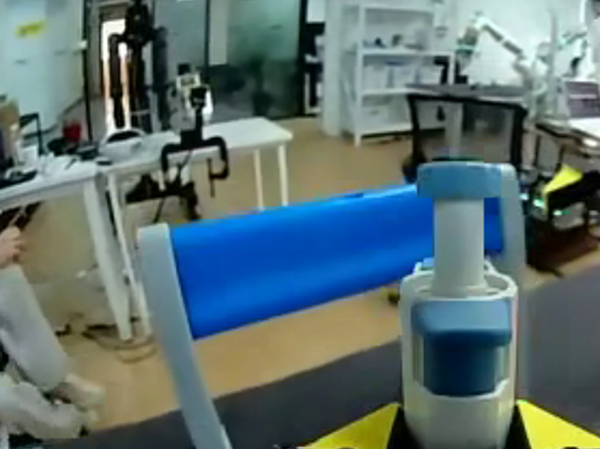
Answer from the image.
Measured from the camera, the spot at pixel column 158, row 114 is 119 inches away.
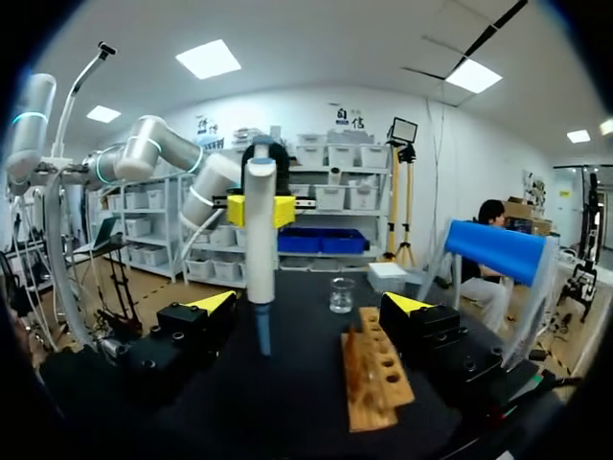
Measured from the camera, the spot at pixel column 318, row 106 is 91 inches away.
